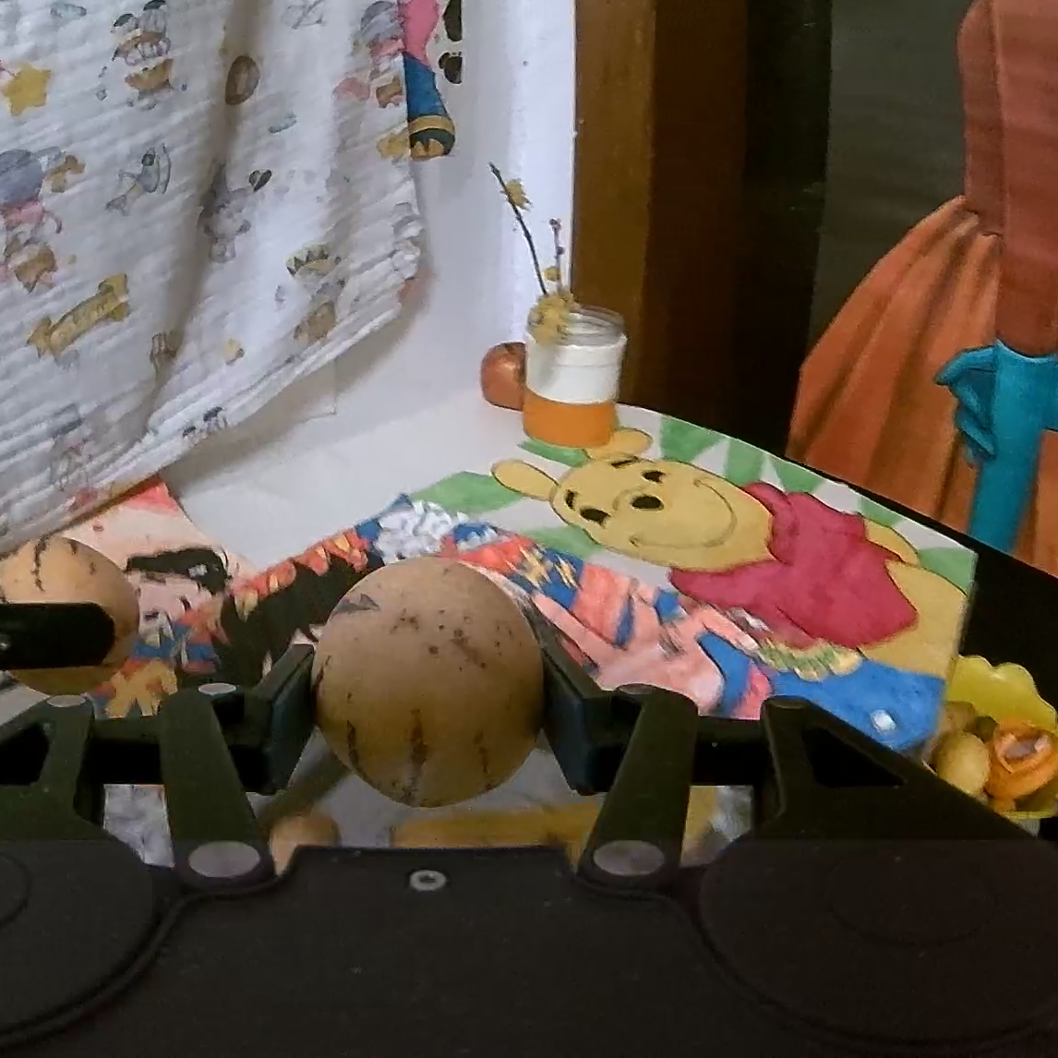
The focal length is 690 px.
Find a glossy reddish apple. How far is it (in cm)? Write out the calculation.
Location: (504, 376)
Edges: (502, 342), (502, 408)
Size in the image = 408 - 342 = 66 px
Real size ~ 6.1 cm
Depth = focal length * real size / size in the image = 690 * 6.1 / 66 = 63.8 cm
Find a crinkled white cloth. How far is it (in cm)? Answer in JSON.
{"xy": [52, 182], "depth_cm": 32.4}
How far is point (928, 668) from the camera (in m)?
0.31
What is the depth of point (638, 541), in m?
0.44
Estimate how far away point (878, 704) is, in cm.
26.6
